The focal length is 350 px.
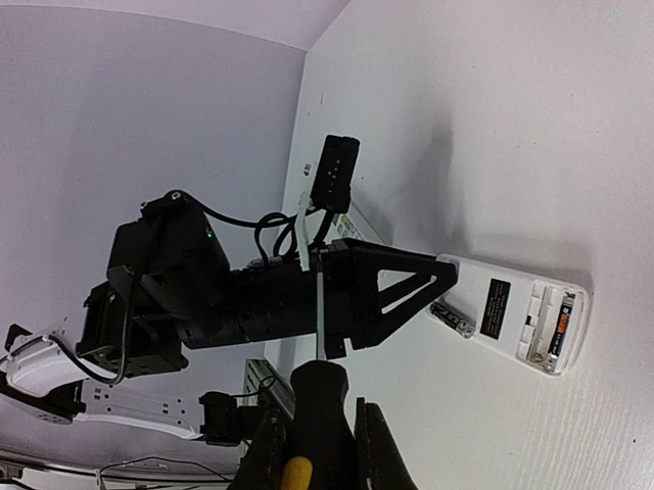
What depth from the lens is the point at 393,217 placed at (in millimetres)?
354

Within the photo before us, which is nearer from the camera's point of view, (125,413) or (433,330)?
(433,330)

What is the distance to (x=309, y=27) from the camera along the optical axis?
2.256 feet

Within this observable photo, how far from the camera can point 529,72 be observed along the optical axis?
0.20 m

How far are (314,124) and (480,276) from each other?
19.23 inches

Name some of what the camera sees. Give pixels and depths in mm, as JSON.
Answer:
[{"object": "screwdriver", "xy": [322, 393], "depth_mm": 91}, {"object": "small dark cylinder", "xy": [453, 320], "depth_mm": 233}]

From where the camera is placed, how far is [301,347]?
541 mm

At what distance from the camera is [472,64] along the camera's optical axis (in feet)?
0.85

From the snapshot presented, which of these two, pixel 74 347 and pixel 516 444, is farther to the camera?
pixel 74 347

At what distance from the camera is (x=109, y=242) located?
2.046 ft

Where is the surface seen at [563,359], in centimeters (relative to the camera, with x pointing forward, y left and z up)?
(15.6, -13.5, -6.3)

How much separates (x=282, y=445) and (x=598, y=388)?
175 mm

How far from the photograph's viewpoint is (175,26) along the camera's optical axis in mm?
661

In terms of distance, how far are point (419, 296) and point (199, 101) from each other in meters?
0.67

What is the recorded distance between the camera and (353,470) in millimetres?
69

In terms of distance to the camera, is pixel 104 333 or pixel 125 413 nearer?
pixel 104 333

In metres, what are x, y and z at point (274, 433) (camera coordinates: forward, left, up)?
(0.077, 0.011, -0.046)

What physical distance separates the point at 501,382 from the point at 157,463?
0.79 meters
